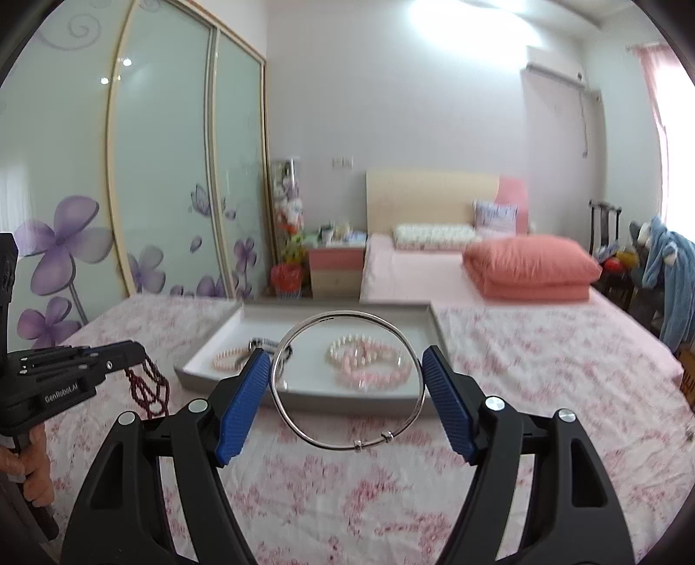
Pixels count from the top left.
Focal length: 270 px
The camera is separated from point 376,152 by 206 cm.
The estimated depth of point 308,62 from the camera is 180 cm.
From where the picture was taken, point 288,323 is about 43 cm away.
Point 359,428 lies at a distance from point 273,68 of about 276 cm.
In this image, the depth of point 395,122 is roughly 194 cm.
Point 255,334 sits 40 cm from the camera.
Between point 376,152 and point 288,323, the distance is 203 cm.
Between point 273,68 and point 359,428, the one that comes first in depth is point 359,428.
